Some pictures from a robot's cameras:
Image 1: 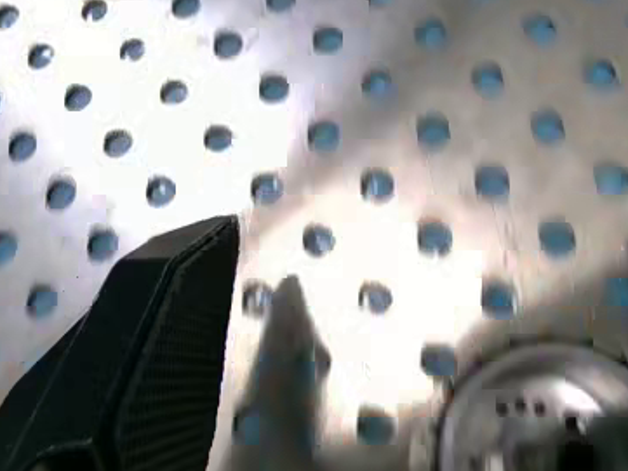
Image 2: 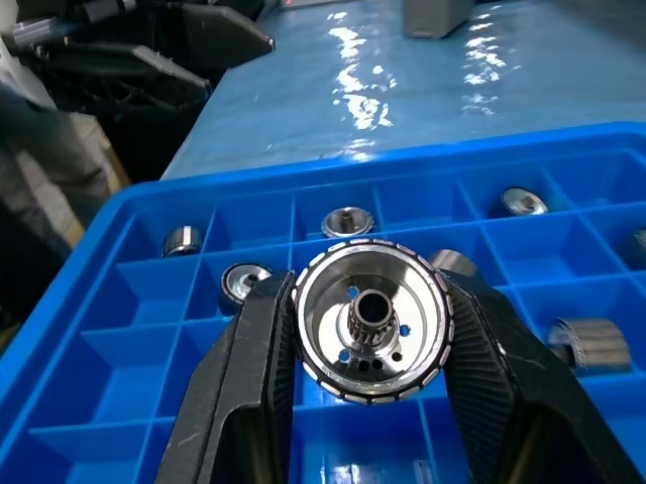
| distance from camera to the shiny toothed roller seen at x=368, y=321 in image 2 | 9 cm |
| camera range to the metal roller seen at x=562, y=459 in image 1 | 10 cm |
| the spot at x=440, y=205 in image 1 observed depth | 12 cm |
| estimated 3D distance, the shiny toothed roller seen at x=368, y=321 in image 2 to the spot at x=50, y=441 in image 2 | 15 cm |
